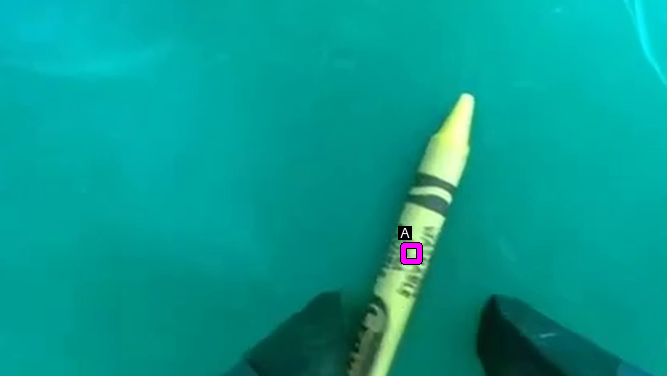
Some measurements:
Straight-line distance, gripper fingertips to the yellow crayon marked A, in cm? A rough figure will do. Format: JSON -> {"estimate_cm": 2}
